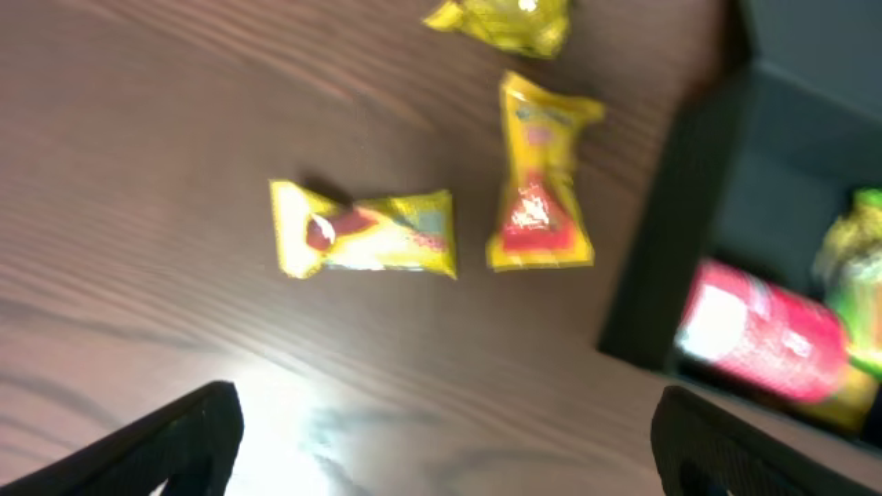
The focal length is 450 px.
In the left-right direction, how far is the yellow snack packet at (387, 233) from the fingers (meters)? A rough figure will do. 0.03 m to the left
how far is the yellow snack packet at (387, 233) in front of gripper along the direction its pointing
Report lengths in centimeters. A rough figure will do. roughly 18 cm
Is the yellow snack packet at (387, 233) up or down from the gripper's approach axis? down
